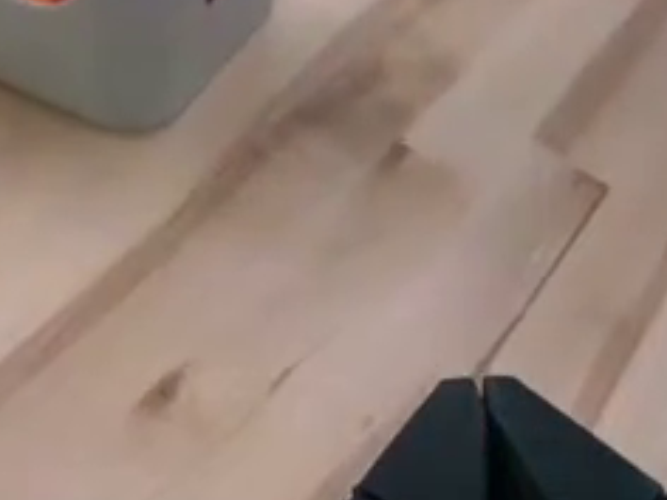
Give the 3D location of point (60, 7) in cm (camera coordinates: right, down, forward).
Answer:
(-9.3, -8.4, 32.2)

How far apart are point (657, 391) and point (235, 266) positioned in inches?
6.57

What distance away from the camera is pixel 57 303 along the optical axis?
327mm

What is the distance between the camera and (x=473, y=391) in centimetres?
10.0

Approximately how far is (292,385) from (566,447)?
242 mm

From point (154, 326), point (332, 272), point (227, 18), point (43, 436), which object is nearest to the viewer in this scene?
point (43, 436)

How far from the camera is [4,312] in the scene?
1.054ft

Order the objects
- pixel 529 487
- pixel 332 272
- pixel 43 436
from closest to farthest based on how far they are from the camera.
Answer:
pixel 529 487, pixel 43 436, pixel 332 272

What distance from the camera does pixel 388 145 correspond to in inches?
15.57

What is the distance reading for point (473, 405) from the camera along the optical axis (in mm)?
96

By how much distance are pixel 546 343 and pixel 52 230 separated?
0.623ft

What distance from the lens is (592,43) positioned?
1.505ft

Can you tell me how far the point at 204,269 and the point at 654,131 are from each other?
0.742ft

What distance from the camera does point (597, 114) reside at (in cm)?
42.7

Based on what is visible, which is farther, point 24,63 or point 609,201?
point 609,201

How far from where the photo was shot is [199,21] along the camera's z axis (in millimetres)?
351

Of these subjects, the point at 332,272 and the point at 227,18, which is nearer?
the point at 332,272

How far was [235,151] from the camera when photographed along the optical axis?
0.380 meters

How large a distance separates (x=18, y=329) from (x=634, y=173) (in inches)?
10.50

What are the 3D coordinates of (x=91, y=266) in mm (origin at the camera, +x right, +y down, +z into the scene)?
(-86, 6, 337)

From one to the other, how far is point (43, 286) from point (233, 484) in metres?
0.099

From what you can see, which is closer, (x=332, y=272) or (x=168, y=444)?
(x=168, y=444)

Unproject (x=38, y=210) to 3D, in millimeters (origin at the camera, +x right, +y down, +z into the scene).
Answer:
(-109, -15, 348)
